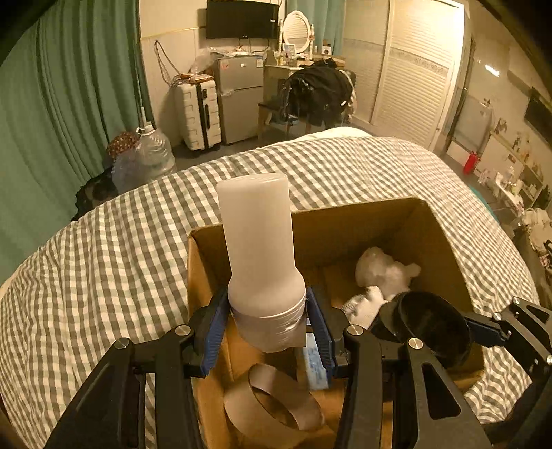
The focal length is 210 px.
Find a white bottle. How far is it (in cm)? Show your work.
Position in the image: (267, 286)
Edges: (231, 266), (294, 260)
Size in the image = √((294 - 231)² + (266 - 260)²) = 63 px
True size ≈ 3.0 cm
Distance from the camera = focal length × true size / size in the image = 210 × 3.0 / 63 = 10.0 cm
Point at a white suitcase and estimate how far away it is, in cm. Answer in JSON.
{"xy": [196, 100], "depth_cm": 123.6}
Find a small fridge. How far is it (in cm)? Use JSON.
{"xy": [238, 75], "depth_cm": 126.0}
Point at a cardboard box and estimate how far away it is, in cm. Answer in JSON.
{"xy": [330, 239], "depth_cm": 19.7}
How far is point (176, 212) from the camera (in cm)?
27.2
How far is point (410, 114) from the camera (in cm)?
164.6
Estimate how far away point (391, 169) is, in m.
0.41
